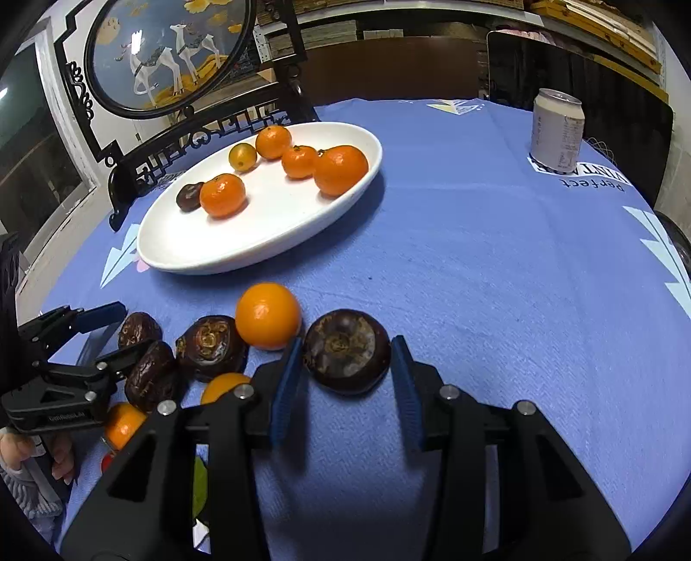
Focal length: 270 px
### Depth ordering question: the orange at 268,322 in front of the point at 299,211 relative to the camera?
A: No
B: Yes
B

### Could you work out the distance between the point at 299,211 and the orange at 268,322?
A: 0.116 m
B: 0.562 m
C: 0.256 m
A

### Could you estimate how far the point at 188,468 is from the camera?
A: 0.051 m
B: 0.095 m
A

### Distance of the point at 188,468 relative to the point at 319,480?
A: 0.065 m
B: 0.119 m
A

